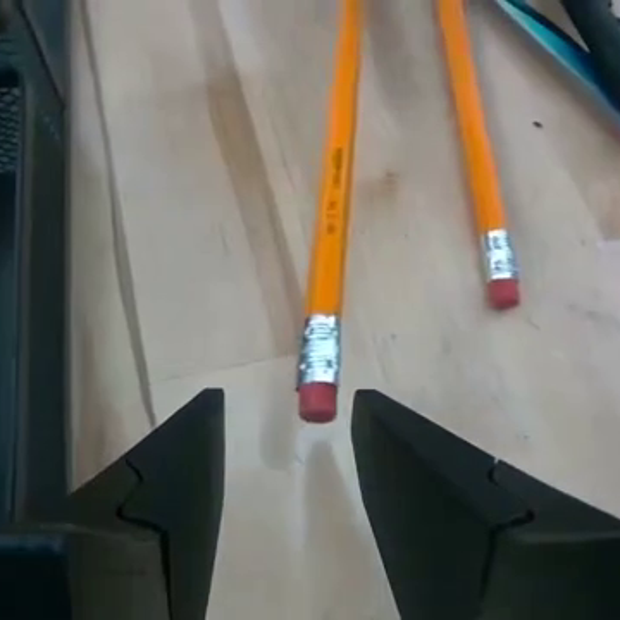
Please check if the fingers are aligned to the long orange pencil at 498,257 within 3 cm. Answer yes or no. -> no
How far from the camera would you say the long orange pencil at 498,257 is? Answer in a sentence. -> Its depth is about 14.9 cm.
